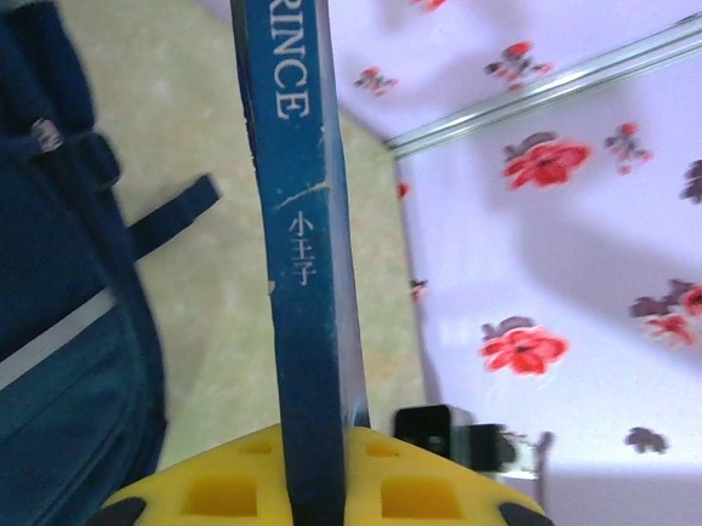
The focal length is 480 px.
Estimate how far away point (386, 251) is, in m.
0.695
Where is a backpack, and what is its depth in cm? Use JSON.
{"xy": [45, 409], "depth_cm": 20.4}
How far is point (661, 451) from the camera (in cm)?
58.4
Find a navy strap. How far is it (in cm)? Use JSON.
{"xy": [166, 221], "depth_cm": 36.4}
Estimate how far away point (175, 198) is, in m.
0.377
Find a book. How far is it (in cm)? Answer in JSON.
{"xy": [280, 18], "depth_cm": 5.6}
